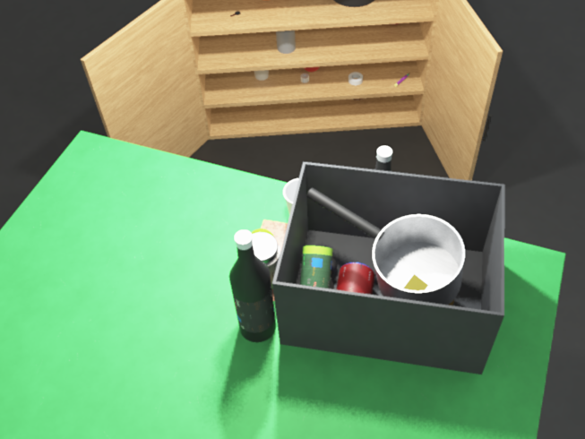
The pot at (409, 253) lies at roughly 138 cm from the camera.
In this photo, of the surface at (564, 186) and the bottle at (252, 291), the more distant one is the surface at (564, 186).
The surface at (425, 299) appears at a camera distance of 125 cm.
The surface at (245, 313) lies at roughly 129 cm from the camera.
